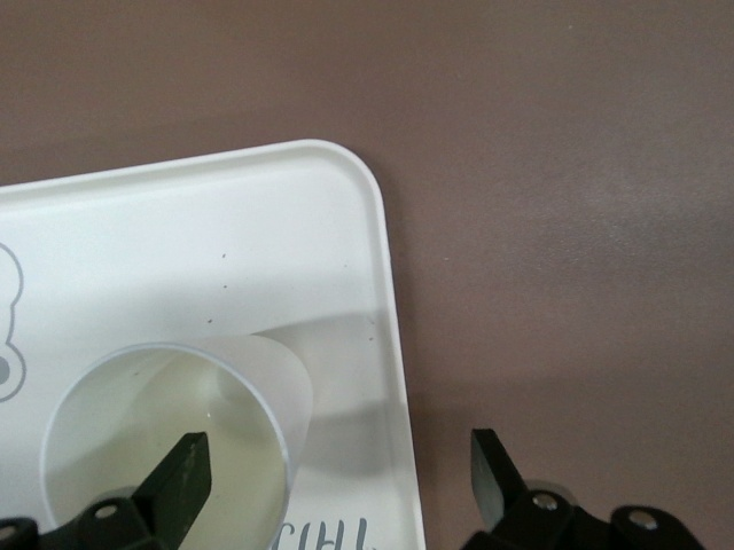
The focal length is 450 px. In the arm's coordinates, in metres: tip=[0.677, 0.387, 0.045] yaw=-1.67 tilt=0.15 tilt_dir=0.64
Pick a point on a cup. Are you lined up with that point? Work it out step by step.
Cup: at (110, 444)
Where the gripper would land: (355, 403)
Error right in the picture ~ -0.079 m
Error up in the picture ~ 0.002 m
Picture right, in the arm's axes = (cos(yaw), sin(yaw)) = (cos(-1.67), sin(-1.67)) = (-0.099, -0.995)
Picture up, in the arm's axes = (-sin(yaw), cos(yaw)) = (0.995, -0.099)
Move = error right * picture right + error up * picture up = -0.079 * (-0.099, -0.995) + 0.002 * (0.995, -0.099) = (0.010, 0.078) m
Target = tip + move = (0.677, 0.387) + (0.010, 0.078) = (0.687, 0.465) m
Distance to move = sqrt(0.010**2 + 0.078**2) = 0.079 m
Lined up (within 0.02 m)? 0.079 >= 0.02, so no
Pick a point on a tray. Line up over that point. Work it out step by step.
Tray: at (260, 240)
Where the gripper would land: (355, 403)
Error right in the picture ~ -0.044 m
Error up in the picture ~ 0.077 m
Picture right, in the arm's axes = (cos(yaw), sin(yaw)) = (cos(-1.67), sin(-1.67)) = (-0.099, -0.995)
Picture up, in the arm's axes = (-sin(yaw), cos(yaw)) = (0.995, -0.099)
Move = error right * picture right + error up * picture up = -0.044 * (-0.099, -0.995) + 0.077 * (0.995, -0.099) = (0.081, 0.036) m
Target = tip + move = (0.677, 0.387) + (0.081, 0.036) = (0.758, 0.423) m
Distance to move = sqrt(0.081**2 + 0.036**2) = 0.089 m
Lined up already (within 0.02 m)? 0.089 >= 0.02, so no
